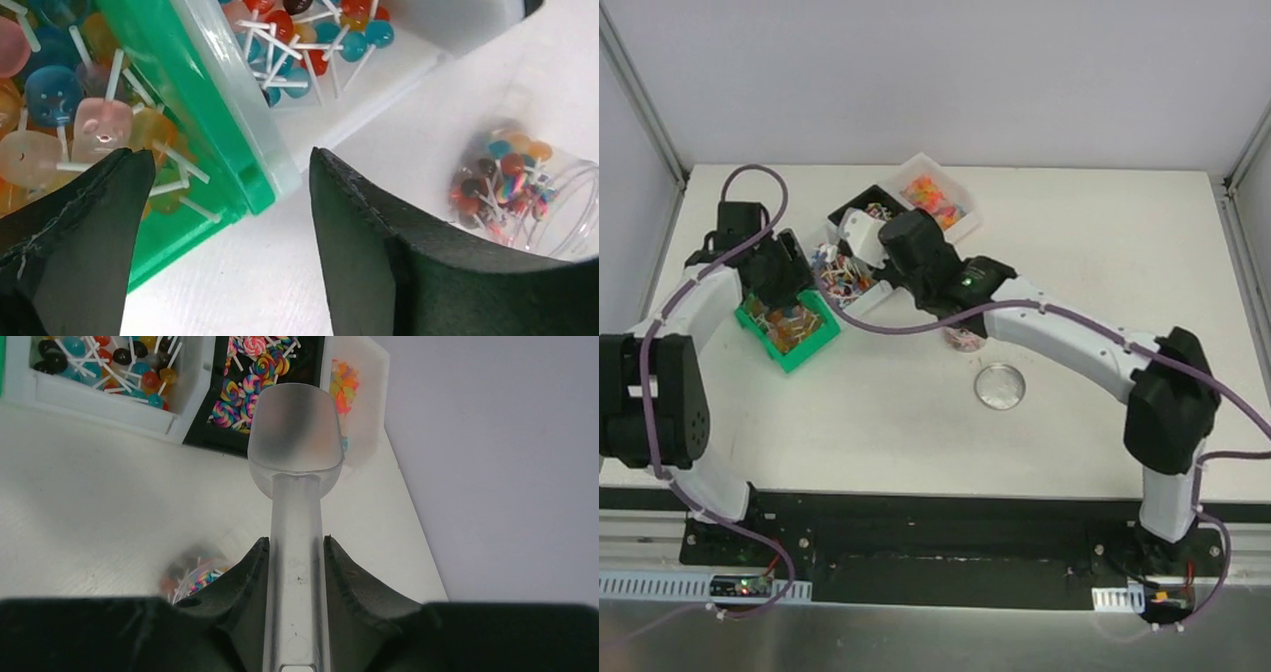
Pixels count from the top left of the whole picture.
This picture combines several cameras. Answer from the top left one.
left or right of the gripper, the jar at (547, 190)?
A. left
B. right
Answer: B
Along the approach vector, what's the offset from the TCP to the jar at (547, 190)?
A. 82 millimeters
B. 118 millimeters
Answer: A
